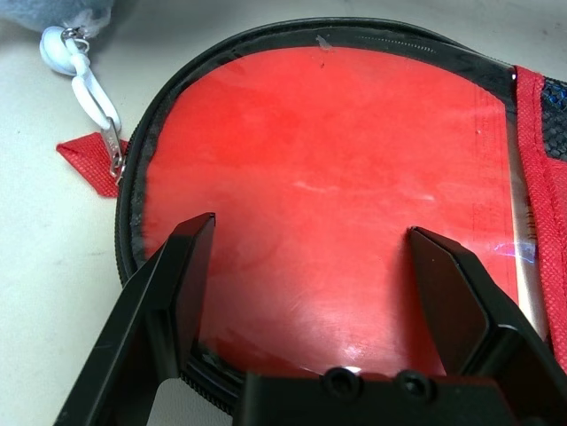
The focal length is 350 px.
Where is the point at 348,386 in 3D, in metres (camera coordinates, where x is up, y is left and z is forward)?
(-0.030, -0.011, 0.060)

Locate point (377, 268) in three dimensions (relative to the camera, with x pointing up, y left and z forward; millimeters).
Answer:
(-19, -34, 126)

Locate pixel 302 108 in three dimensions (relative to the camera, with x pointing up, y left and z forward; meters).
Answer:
(0.046, -0.008, 0.150)

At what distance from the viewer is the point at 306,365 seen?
11.3cm

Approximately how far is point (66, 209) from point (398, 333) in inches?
5.72

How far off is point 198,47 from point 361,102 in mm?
99

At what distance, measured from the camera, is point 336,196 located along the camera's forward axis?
0.445 ft

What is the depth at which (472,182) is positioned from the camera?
5.84 inches

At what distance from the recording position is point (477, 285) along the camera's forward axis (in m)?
0.09

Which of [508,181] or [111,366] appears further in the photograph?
[508,181]

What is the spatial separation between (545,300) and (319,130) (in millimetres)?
109

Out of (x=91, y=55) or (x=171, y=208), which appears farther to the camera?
(x=91, y=55)

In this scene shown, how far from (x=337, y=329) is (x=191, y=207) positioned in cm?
6.8

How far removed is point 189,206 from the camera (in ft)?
0.43

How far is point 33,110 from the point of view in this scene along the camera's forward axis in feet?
0.57

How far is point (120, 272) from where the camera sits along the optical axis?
0.12 metres

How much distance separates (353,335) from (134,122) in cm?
14.1

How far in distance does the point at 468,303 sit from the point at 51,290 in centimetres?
15.0

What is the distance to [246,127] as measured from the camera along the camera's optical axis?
146 mm

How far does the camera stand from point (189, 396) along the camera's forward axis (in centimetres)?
12.8

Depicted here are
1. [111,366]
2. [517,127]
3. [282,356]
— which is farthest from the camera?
[517,127]

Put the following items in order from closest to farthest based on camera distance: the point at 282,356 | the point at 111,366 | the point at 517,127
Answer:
the point at 111,366
the point at 282,356
the point at 517,127
